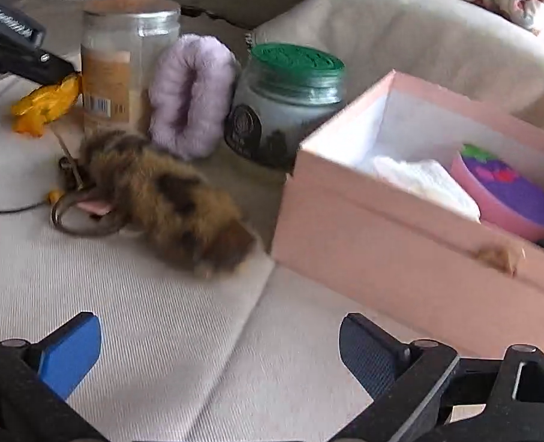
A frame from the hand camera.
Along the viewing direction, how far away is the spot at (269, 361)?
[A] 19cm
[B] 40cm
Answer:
A
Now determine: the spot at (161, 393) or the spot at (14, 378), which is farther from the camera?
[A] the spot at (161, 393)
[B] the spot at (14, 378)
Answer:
A
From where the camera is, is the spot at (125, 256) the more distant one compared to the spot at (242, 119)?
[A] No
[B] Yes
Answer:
A
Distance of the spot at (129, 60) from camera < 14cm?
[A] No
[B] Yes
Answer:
A
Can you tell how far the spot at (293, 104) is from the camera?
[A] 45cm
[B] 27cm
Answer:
B
